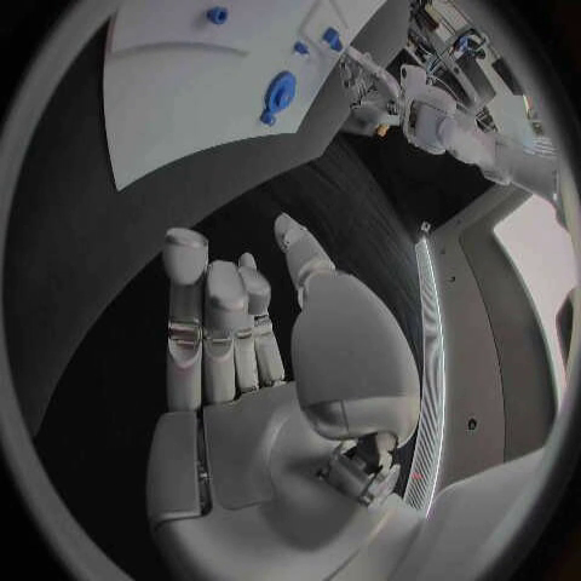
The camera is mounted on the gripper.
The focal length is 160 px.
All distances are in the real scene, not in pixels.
How far do you reckon point x=218, y=178 is from point x=331, y=172? A rough figure will do.
Answer:
1735 mm
How far away does point x=331, y=172 sit from the point where this was shot? A rough figure will do.
Answer:
1606 mm
Does the gap between the lens and point x=218, y=178 exceed 160 mm? (yes/no)
Answer:
yes
How far away from the viewer does point x=203, y=157 sit? A rough figure will do.
Answer:
189 mm
How much is the distance from point x=339, y=173 to point x=170, y=142? A rough figure will do.
Answer:
2007 mm
Camera-to-point x=193, y=199 range? A rough figure will do.
Answer:
236 mm
How far from point x=193, y=199 is point x=203, y=157? A rough figure will do.
Answer:
69 mm
